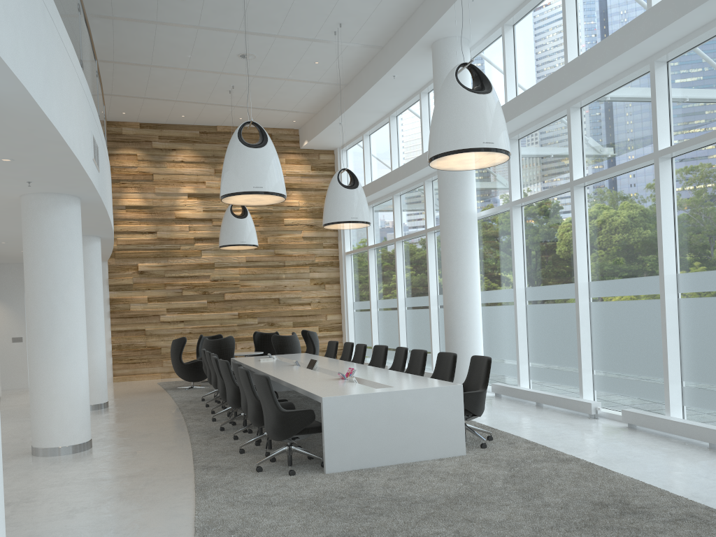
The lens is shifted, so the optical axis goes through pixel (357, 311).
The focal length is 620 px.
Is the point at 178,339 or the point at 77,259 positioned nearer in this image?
the point at 77,259

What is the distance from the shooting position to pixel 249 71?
1310 cm

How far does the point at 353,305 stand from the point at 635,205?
10495 millimetres

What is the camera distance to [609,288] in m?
8.17

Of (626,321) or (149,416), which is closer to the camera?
(626,321)

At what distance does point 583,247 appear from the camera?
337 inches

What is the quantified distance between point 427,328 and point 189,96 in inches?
303

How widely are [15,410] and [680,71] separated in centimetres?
1172

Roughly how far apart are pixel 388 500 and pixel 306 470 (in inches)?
51.8

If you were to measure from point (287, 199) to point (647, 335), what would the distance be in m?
11.7

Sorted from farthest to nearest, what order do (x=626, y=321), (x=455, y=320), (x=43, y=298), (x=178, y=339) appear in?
(x=178, y=339), (x=455, y=320), (x=626, y=321), (x=43, y=298)

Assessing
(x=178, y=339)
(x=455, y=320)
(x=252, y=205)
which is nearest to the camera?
(x=252, y=205)

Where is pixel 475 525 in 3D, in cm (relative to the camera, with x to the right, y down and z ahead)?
(82, 149, 432)

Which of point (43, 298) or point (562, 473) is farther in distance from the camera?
point (43, 298)

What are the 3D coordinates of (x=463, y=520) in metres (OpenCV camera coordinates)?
(0.76, 1.49, 4.42)

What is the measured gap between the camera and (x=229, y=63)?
41.5ft

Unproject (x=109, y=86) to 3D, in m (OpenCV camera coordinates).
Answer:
(-5.44, -4.92, 13.57)

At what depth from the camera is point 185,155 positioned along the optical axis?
16.5 m

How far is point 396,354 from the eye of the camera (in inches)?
370

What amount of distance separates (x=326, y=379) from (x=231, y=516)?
2862 millimetres

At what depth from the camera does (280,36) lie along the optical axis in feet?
37.7

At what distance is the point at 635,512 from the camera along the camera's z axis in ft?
14.5

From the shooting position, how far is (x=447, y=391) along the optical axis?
6317mm
